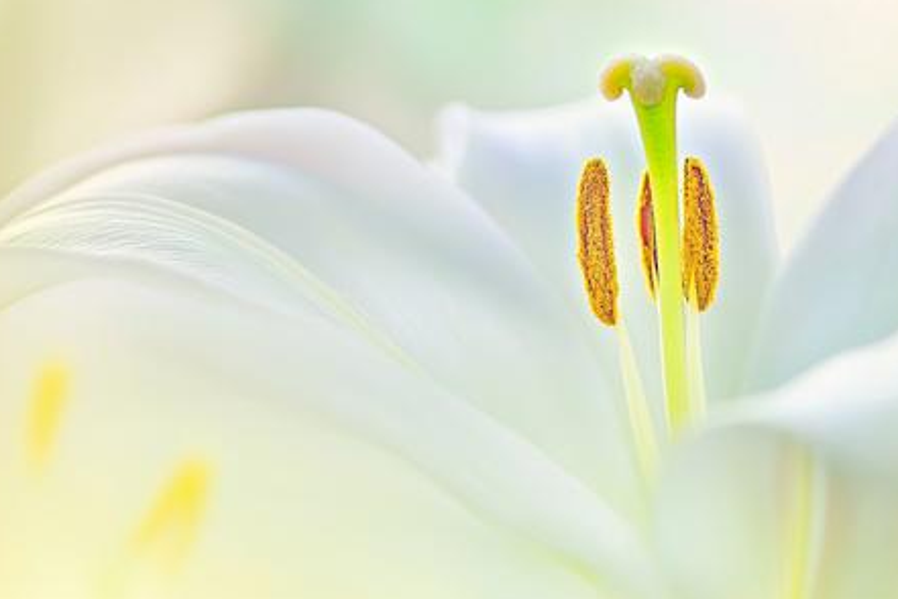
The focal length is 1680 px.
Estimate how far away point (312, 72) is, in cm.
22.5
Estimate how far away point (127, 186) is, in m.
0.17
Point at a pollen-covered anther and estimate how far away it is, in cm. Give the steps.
Pixel: (597, 241)
Edge pixels: (591, 159), (603, 322)
Size in the image = √((603 − 591)² + (322 − 159)²) = 163 px
Physical size ≈ 1.7 cm
Depth = focal length × physical size ÷ size in the image = 1680 × 1.7 ÷ 163 = 17.5 cm
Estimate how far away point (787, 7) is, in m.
0.22
